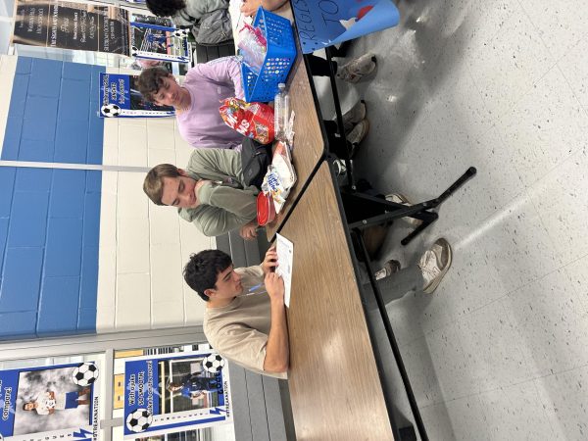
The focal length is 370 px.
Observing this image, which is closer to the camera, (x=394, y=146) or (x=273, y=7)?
(x=273, y=7)

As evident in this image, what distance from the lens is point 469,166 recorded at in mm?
1698

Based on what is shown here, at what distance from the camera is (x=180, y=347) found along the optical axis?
259 cm

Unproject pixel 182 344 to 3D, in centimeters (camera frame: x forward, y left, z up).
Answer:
(259, 78, -87)

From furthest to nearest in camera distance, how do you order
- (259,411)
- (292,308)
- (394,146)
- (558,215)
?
(259,411), (394,146), (292,308), (558,215)

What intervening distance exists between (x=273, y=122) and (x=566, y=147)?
3.90 feet

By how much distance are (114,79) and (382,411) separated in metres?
3.50

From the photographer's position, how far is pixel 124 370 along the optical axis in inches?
93.7

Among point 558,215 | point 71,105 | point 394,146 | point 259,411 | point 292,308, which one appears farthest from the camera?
point 71,105

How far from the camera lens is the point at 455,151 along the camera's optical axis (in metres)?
1.77

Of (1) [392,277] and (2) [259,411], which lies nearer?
(1) [392,277]

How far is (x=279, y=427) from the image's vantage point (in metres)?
2.54

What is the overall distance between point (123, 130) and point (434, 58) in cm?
256

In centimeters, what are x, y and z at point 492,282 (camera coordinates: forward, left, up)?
(157, -84, -26)

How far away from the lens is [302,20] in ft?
5.35

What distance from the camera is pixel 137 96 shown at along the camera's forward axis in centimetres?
337

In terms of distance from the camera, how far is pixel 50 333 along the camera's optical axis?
2.37 meters

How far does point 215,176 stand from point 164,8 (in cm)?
197

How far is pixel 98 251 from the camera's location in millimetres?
2689

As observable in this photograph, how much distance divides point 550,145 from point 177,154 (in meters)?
2.80

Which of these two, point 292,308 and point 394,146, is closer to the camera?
point 292,308

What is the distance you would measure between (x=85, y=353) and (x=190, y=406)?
2.50ft

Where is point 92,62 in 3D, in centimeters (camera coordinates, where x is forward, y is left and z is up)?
(349, 190, 149)
